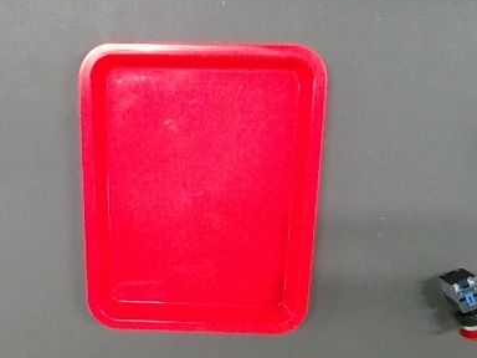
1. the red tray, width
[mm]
Roughly 269 mm.
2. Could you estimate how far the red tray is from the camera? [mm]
Roughly 568 mm.
